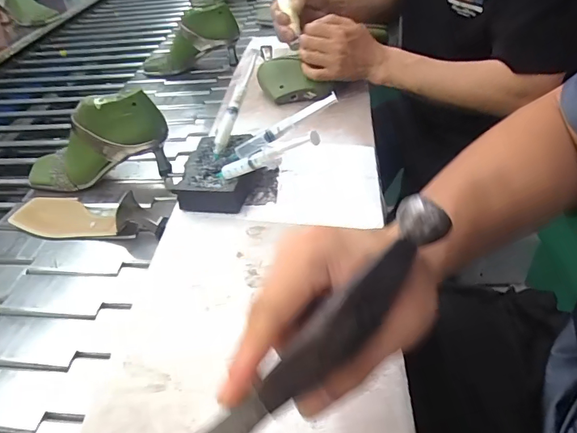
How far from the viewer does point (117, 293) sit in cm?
50.1

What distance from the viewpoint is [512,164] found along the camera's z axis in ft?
1.081

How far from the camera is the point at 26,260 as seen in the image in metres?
0.558

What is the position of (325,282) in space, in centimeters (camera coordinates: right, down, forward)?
(1.9, 3.3, 21.9)

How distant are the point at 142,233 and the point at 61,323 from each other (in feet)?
0.512

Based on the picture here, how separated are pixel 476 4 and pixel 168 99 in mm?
610

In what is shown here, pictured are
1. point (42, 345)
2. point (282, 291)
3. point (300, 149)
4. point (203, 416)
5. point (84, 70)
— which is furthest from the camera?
point (84, 70)

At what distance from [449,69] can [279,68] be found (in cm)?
27.2

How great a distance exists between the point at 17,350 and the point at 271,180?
34.4 centimetres

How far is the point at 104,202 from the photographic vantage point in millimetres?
643

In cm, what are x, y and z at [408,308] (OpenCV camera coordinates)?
(6.0, 4.6, 21.9)

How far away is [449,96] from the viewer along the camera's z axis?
69.2cm

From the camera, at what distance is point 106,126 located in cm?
62.4

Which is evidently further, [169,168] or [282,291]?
[169,168]

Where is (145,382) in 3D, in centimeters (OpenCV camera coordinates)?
(-11.8, 13.7, 35.2)

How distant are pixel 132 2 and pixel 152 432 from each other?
1.836 meters

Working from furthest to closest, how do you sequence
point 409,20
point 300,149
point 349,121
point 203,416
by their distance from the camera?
point 409,20 > point 349,121 > point 300,149 > point 203,416

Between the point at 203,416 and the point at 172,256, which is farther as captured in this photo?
the point at 172,256

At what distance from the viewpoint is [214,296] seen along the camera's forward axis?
1.368ft

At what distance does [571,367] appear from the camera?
410 mm

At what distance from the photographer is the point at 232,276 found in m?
0.439

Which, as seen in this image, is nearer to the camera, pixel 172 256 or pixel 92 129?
pixel 172 256

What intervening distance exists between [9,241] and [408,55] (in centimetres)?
66.4
